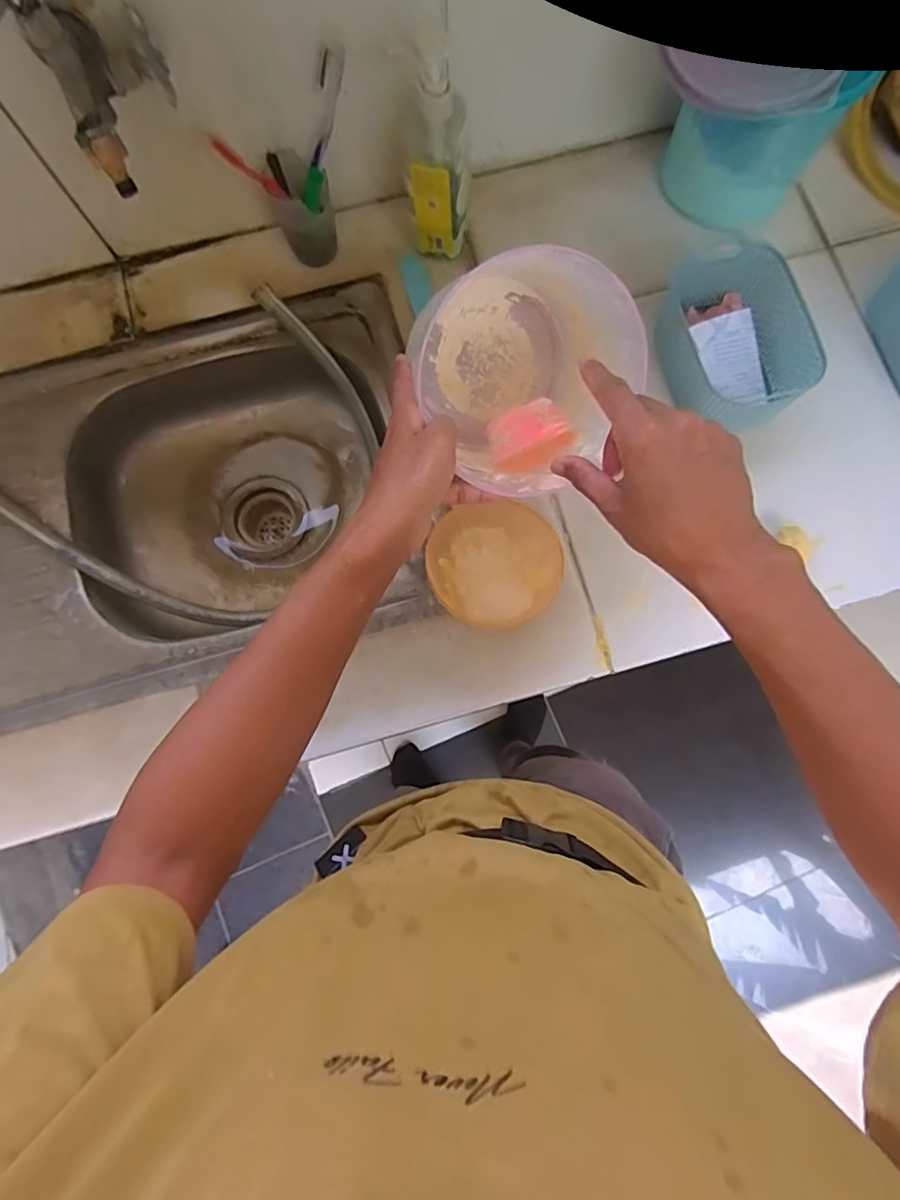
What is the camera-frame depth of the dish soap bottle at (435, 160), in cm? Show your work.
Edge pixels: (437, 38), (436, 259)
Real size across the line of sight ≈ 22.2 cm
Size in the image = √((437 - 436)² + (259 - 38)²) = 221 px
Focal length ≈ 560 px
Depth = focal length × real size / size in the image = 560 × 22.2 / 221 = 56.3 cm
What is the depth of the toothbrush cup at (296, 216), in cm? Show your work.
Edge pixels: (289, 149), (313, 268)
Real size across the line of sight ≈ 13.2 cm
Size in the image = √((313 - 289)² + (268 - 149)²) = 121 px
Depth = focal length × real size / size in the image = 560 × 13.2 / 121 = 61.1 cm
